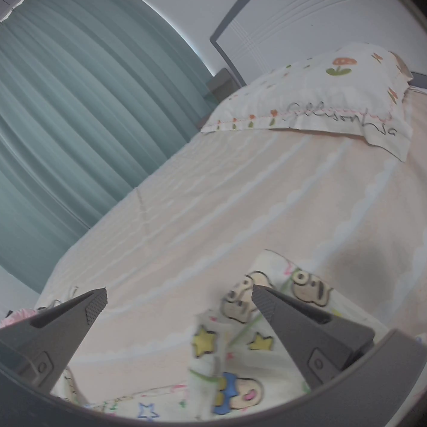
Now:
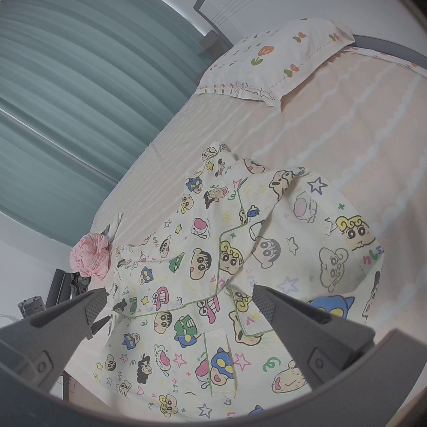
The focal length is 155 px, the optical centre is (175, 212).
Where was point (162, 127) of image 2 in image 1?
[153, 171]
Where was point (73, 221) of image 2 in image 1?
[35, 261]
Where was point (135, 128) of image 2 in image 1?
[121, 168]
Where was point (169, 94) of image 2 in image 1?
[166, 135]
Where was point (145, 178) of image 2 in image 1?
[118, 240]
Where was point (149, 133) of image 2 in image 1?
[138, 175]
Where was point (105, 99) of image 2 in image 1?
[94, 128]
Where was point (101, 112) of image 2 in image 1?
[87, 142]
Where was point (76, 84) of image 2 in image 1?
[67, 104]
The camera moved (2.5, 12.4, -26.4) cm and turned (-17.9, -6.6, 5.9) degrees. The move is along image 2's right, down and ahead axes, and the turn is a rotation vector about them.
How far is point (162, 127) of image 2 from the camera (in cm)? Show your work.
Same point in image 1: (153, 171)
Lens distortion: too large to triangulate
Estimated depth ≈ 135.3 cm
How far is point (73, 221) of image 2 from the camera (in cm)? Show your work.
Same point in image 1: (35, 261)
Lens distortion: too large to triangulate
Estimated depth ≈ 196.5 cm
